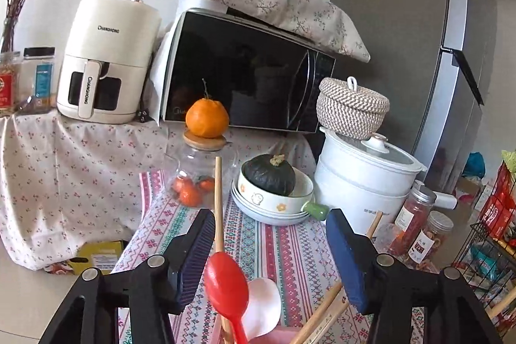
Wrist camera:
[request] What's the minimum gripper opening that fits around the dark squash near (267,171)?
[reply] Something like 10.2 centimeters.
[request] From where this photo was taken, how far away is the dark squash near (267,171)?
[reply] Somewhere near 44.0 centimeters.
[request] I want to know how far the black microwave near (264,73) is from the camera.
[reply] Depth: 57.7 centimeters.
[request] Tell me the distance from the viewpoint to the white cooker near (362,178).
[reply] The white cooker near (362,178) sits about 42.2 centimeters away.
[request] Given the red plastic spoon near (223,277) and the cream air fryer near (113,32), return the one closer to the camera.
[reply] The red plastic spoon is nearer.
